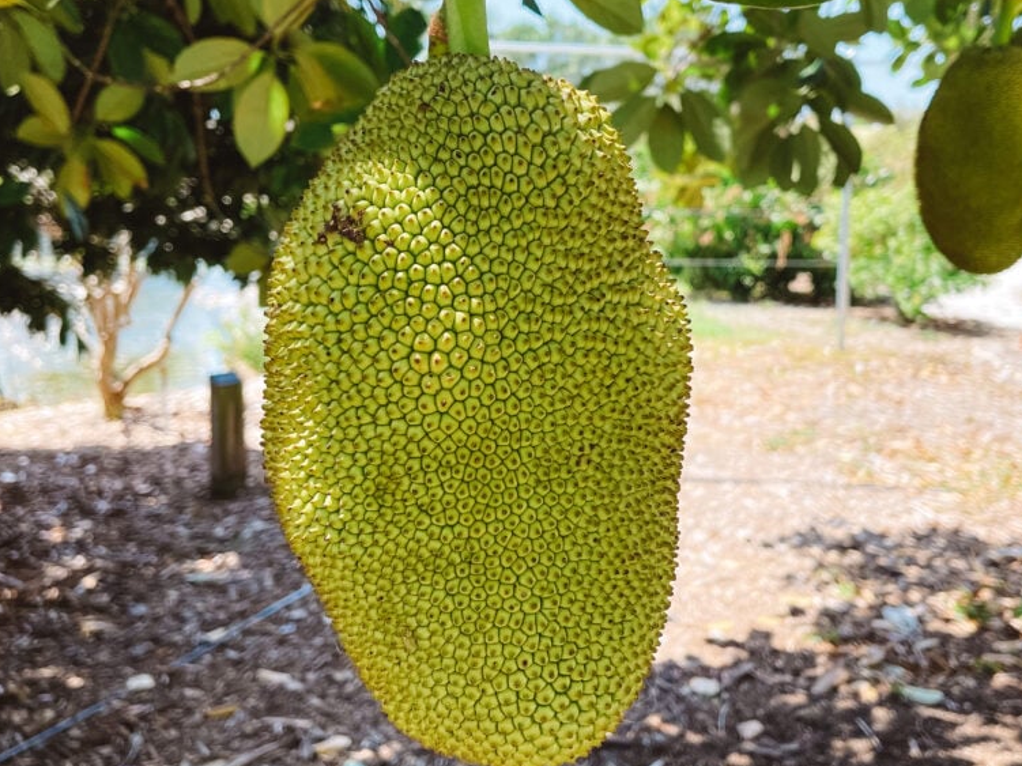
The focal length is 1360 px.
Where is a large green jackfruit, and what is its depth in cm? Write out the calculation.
Location: (481, 412)
Edges: (452, 56), (508, 763)
Size in pixels = sqrt((508 - 452)**2 + (763 - 56)**2) = 709 px
Real size ~ 38.3 cm
Distance from the camera = focal length * real size / size in pixels = 1360 * 38.3 / 709 = 73.5 cm
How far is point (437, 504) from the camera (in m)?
0.73
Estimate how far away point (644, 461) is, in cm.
74.7
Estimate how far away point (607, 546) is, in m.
0.74
